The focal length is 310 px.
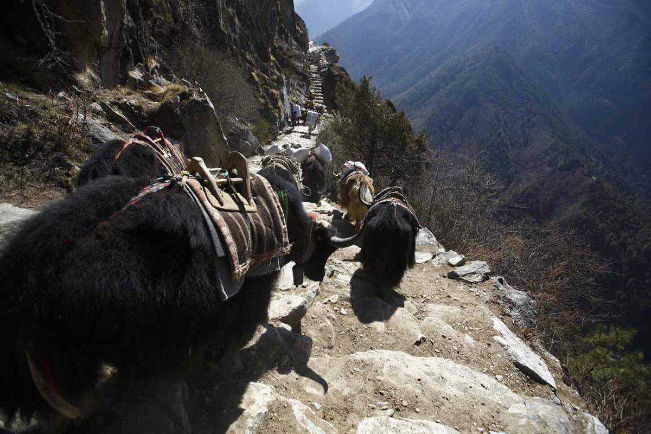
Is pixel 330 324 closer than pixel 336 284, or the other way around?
pixel 330 324

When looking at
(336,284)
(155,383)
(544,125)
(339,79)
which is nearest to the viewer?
(155,383)

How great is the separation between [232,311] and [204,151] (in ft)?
16.0

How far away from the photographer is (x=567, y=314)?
6.11 m

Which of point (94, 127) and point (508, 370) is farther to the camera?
point (94, 127)

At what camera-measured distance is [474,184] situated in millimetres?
10906

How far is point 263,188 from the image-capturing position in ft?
7.28

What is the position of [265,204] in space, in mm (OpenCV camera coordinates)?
(-426, -86, 2172)

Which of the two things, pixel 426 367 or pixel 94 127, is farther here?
pixel 94 127

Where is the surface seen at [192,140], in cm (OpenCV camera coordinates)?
(-255, -146, 591)

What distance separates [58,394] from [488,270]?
218 inches

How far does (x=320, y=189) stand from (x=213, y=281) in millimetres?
6491

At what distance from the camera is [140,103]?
554 centimetres

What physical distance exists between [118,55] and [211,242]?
21.2ft

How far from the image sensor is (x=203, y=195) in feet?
5.59

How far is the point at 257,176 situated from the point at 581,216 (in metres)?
41.4

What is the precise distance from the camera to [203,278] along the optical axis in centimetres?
152

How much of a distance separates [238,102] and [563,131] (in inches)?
3447

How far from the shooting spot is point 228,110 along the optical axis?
10258mm

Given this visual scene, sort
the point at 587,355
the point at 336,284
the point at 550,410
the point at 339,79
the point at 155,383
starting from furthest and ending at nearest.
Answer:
the point at 339,79, the point at 587,355, the point at 336,284, the point at 550,410, the point at 155,383

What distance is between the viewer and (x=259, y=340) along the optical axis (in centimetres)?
251

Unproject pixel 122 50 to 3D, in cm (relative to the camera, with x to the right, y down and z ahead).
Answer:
(-404, -331, 614)

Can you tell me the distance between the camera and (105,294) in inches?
47.2
